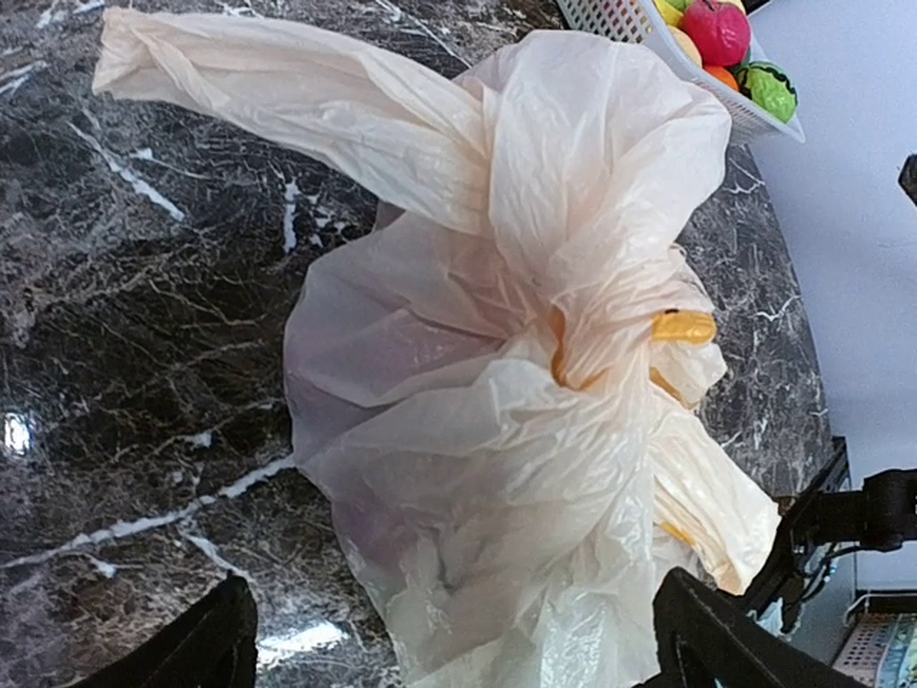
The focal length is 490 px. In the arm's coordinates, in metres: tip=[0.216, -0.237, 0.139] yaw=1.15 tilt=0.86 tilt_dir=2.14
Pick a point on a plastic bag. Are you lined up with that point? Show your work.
Plastic bag: pixel (502, 459)
Where the gripper would land if lowered vertically: (299, 538)
Error right in the picture ≈ 0.000 m
Error up in the picture ≈ 0.031 m
Picture right, in the arm's axes = (cos(yaw), sin(yaw)) = (cos(1.15), sin(1.15)) = (0.408, 0.913)
Picture up, in the arm's axes = (-sin(yaw), cos(yaw)) = (-0.913, 0.408)
Move = error right × picture right + error up × picture up = 0.000 × (0.408, 0.913) + 0.031 × (-0.913, 0.408) = (-0.028, 0.013) m
New position = tip + move = (0.216, -0.237) + (-0.028, 0.013) = (0.188, -0.224) m
Length of the move = √((-0.028)² + 0.013²) = 0.031 m
Lined up (within 0.02 m)? 0.031 ≥ 0.02, so no
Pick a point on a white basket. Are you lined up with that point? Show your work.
White basket: pixel (622, 20)
Where the gripper would land if lowered vertically: (299, 538)
Error right in the picture ≈ 0.200 m
Error up in the picture ≈ 0.375 m
Picture right, in the arm's axes = (cos(yaw), sin(yaw)) = (cos(1.15), sin(1.15)) = (0.408, 0.913)
Picture up, in the arm's axes = (-sin(yaw), cos(yaw)) = (-0.913, 0.408)
Move = error right × picture right + error up × picture up = 0.200 × (0.408, 0.913) + 0.375 × (-0.913, 0.408) = (-0.261, 0.336) m
New position = tip + move = (0.216, -0.237) + (-0.261, 0.336) = (-0.045, 0.099) m
Length of the move = √((-0.261)² + 0.336²) = 0.425 m
Lined up (within 0.02 m)? 0.425 ≥ 0.02, so no
